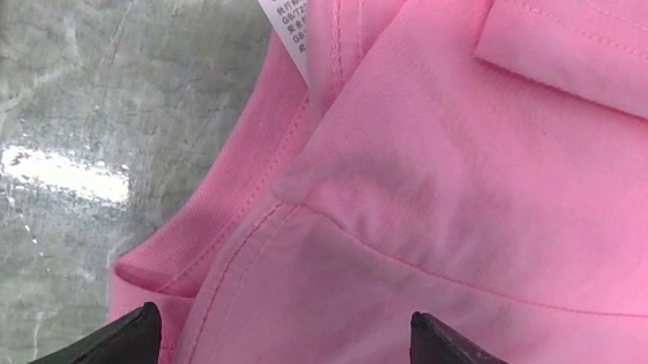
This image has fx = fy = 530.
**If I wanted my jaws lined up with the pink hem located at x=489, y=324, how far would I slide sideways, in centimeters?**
right 6.5cm

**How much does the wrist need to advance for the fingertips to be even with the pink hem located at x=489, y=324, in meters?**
around 0.011m

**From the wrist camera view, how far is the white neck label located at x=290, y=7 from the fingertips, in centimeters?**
around 8.5cm

